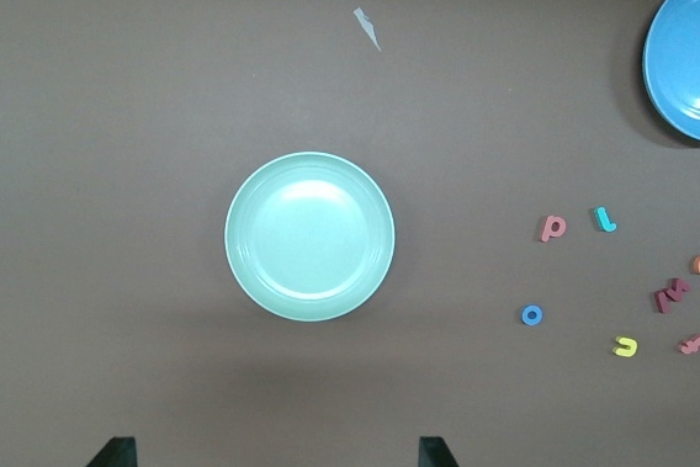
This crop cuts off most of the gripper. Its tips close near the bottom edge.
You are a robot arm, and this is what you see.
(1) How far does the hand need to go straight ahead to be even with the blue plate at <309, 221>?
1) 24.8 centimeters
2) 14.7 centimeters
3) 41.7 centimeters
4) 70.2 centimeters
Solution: 3)
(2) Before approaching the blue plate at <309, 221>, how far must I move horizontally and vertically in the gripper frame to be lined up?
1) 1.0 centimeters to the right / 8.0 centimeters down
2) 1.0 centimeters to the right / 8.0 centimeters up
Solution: 2)
